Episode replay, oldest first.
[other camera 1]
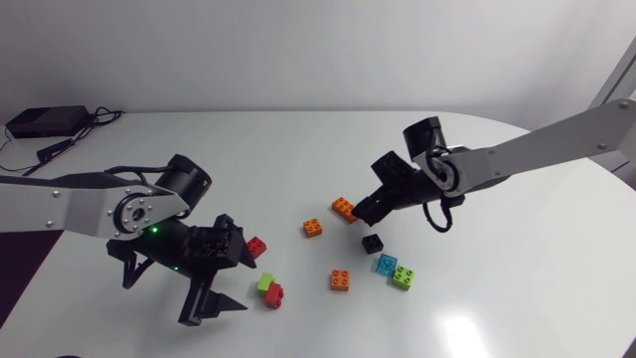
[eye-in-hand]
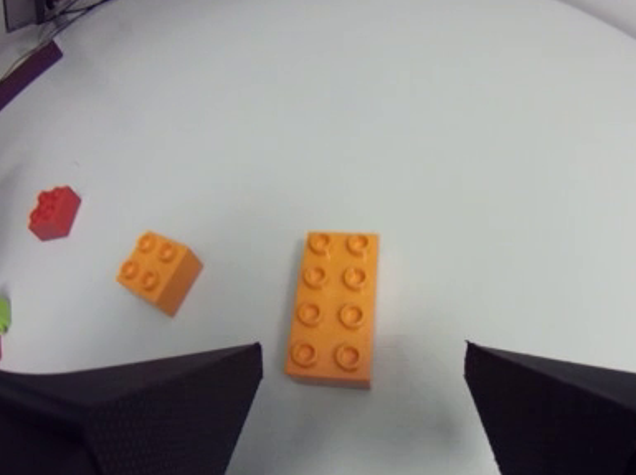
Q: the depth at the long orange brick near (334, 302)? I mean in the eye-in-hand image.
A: About 14.5 centimeters
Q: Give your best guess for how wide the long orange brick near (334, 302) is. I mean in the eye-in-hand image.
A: About 3.0 centimeters
